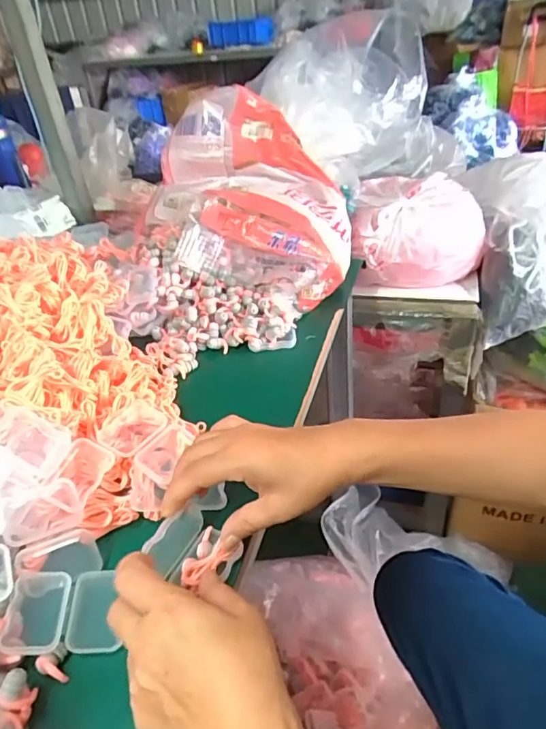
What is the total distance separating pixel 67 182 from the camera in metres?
0.837

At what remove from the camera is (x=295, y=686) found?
759 mm

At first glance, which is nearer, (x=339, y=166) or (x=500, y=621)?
(x=500, y=621)

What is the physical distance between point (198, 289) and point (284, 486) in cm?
34.4

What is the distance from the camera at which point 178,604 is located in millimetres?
285

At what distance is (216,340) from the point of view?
59.4 cm

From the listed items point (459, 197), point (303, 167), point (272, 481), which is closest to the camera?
point (272, 481)

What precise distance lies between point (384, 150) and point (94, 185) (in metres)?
0.568

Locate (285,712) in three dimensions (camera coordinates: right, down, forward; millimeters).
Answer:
(6, 170, 250)

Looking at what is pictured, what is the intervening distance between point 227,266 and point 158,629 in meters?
0.454

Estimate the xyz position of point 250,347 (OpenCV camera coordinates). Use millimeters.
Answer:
(-26, -19, 589)

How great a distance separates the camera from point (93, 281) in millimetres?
604

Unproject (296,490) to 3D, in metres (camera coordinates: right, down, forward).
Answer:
(0.016, 0.085, 0.345)

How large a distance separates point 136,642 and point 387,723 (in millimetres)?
587

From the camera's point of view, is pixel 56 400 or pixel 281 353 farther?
pixel 281 353

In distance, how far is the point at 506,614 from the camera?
1.619ft

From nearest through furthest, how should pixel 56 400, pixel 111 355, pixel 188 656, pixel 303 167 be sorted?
pixel 188 656, pixel 56 400, pixel 111 355, pixel 303 167

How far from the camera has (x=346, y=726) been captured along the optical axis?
683 millimetres

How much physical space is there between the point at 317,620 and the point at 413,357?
452 millimetres

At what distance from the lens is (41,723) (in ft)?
0.988

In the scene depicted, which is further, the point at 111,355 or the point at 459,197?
the point at 459,197

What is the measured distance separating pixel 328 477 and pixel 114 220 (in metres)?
0.706

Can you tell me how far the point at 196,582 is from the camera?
343 mm
